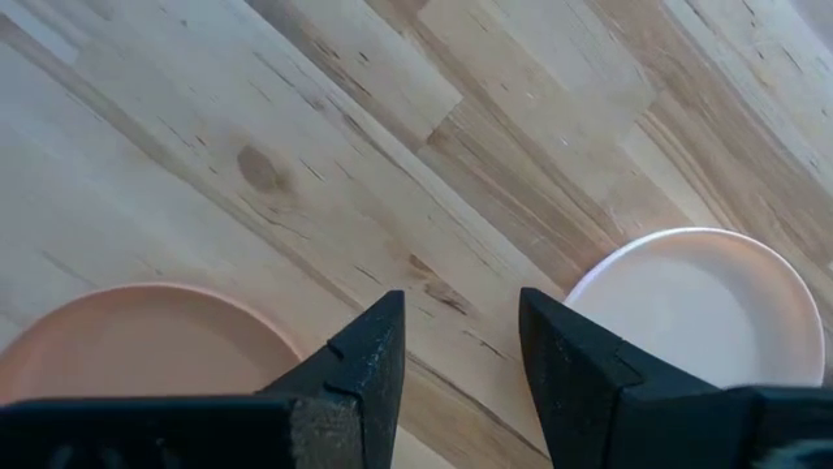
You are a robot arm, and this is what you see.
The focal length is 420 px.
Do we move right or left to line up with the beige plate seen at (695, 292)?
right
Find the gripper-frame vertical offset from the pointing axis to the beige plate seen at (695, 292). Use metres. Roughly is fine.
0.08 metres down
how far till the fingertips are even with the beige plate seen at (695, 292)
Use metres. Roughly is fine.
0.15 metres
